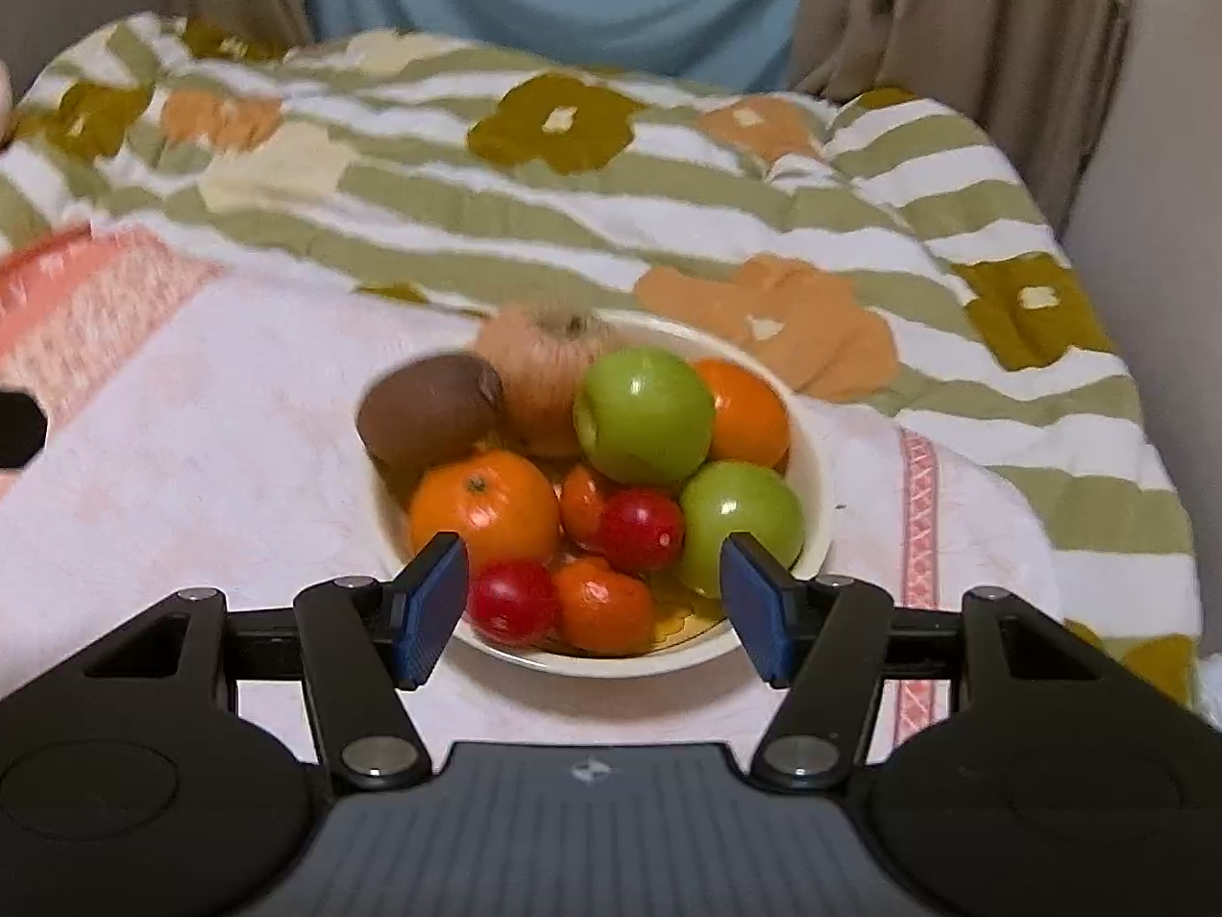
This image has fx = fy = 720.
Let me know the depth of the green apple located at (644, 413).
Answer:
0.250 meters.
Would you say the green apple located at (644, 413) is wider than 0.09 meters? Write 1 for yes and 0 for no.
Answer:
0
